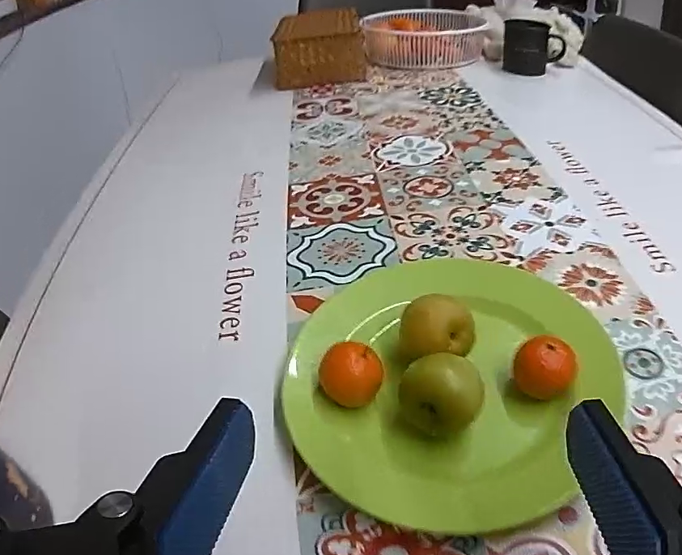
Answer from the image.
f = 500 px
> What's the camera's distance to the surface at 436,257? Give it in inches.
16.7
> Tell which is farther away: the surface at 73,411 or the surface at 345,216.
surface at 345,216
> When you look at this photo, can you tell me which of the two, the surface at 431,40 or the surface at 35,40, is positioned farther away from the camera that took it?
surface at 35,40
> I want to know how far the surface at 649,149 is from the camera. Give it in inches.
22.0
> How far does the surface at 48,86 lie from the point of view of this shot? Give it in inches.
47.6
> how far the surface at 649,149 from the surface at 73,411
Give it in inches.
28.0
